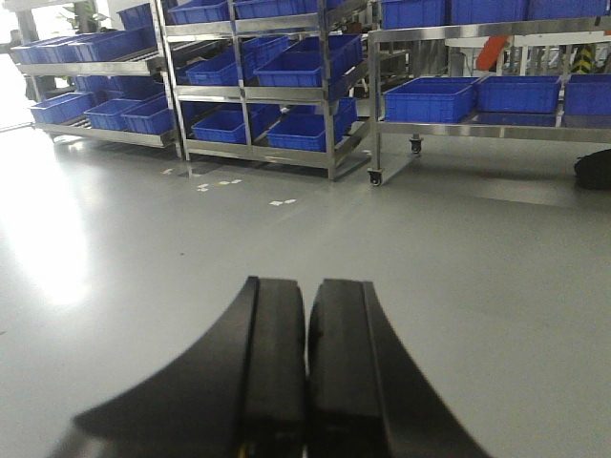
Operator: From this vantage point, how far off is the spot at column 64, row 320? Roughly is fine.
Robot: 1.7m.
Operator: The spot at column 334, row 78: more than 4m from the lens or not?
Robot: No.
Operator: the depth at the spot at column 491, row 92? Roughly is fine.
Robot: 2.6m.
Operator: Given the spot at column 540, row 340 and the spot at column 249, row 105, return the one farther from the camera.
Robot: The spot at column 249, row 105.
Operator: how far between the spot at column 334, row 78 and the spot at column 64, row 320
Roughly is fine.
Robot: 1.9m.
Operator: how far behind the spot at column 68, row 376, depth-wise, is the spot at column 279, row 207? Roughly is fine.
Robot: 1.1m.
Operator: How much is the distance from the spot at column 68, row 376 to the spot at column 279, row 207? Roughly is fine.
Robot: 1.3m.
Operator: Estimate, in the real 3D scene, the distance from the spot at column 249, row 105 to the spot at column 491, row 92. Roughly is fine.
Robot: 1.4m.
